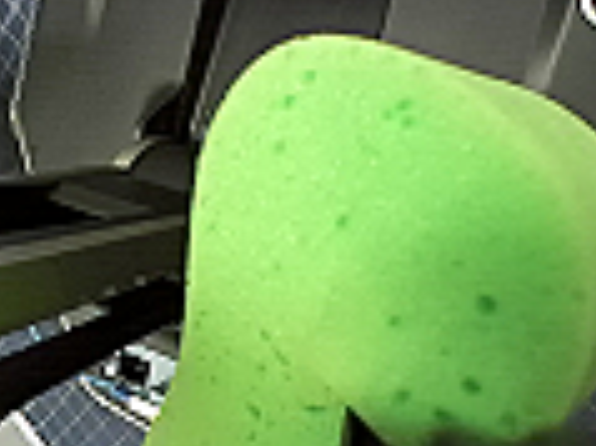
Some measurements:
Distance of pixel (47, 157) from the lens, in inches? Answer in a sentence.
Along the camera's viewing axis, pixel (47, 157) is 20 inches out.
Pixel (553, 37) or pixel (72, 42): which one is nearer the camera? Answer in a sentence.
Of pixel (553, 37) and pixel (72, 42), nearest the camera position is pixel (553, 37).
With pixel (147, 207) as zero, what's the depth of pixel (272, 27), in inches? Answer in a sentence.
The camera's distance to pixel (272, 27) is greater than its distance to pixel (147, 207) by 8 inches.
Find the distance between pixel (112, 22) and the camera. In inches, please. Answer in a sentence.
The distance from the camera to pixel (112, 22) comes out to 19 inches.
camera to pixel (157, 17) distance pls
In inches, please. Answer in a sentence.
The distance from the camera to pixel (157, 17) comes out to 18 inches.
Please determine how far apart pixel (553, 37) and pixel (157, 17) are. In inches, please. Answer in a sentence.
Taking depth into account, pixel (553, 37) and pixel (157, 17) are 15 inches apart.
